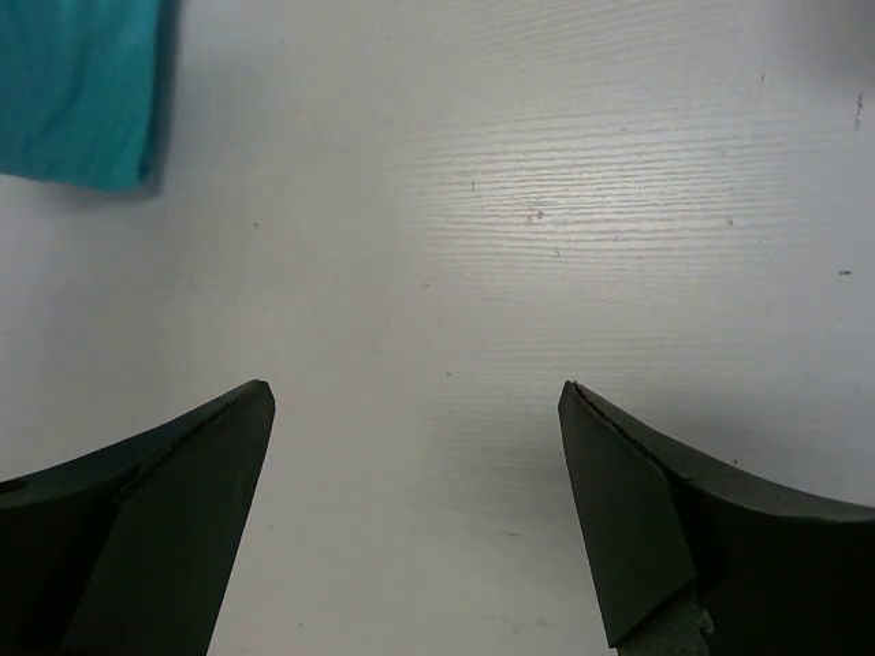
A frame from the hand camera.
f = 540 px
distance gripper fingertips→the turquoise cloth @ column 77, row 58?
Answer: 15.2 in.
